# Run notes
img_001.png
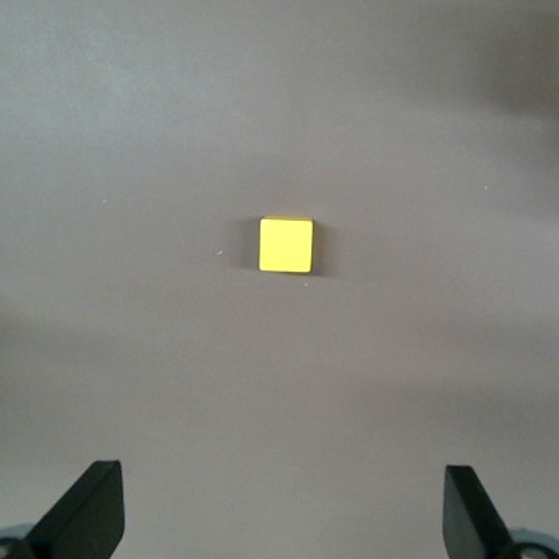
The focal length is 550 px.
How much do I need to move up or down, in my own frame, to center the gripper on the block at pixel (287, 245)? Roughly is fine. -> Nudge it 5 centimeters up.
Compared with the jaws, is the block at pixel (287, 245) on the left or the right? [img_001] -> I'd say left.
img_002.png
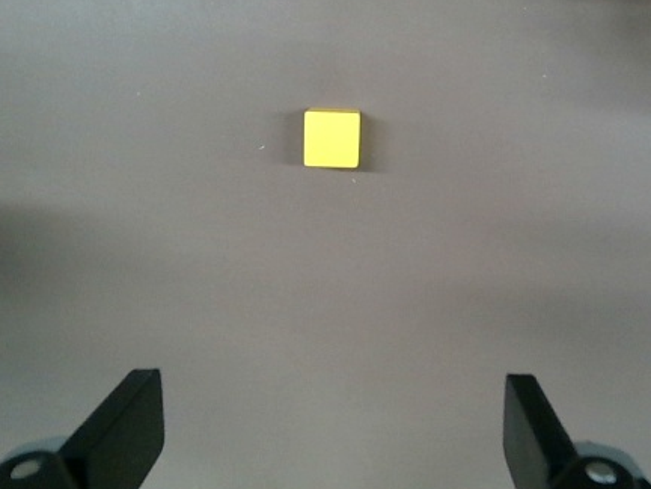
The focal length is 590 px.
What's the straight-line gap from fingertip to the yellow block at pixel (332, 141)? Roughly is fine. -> I estimate 38 centimeters.
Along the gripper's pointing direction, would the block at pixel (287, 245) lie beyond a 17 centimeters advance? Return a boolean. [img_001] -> True
